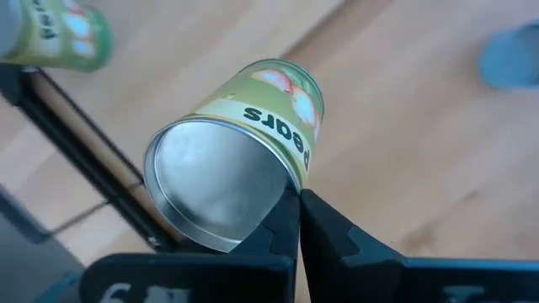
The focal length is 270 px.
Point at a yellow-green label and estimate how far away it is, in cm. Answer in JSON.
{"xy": [268, 101], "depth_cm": 12.2}
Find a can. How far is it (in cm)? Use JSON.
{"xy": [227, 156], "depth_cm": 12.8}
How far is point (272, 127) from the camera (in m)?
0.110
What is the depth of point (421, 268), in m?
0.035
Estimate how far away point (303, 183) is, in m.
0.112
